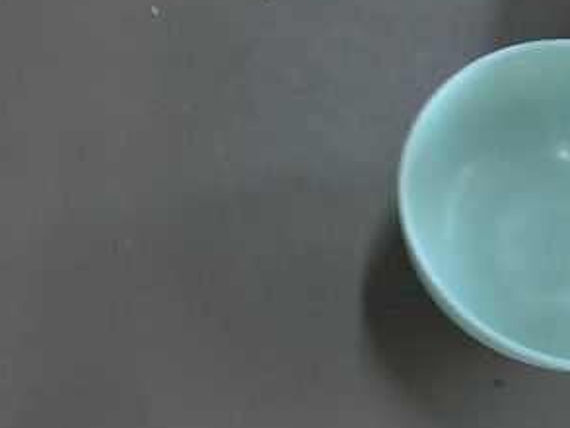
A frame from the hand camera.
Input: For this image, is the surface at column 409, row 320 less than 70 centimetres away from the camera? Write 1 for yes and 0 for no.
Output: 1
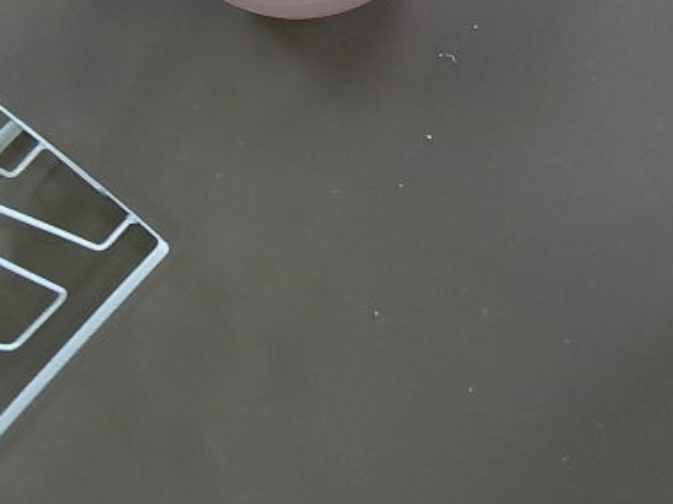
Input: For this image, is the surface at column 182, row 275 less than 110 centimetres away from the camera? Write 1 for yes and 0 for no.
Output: 1
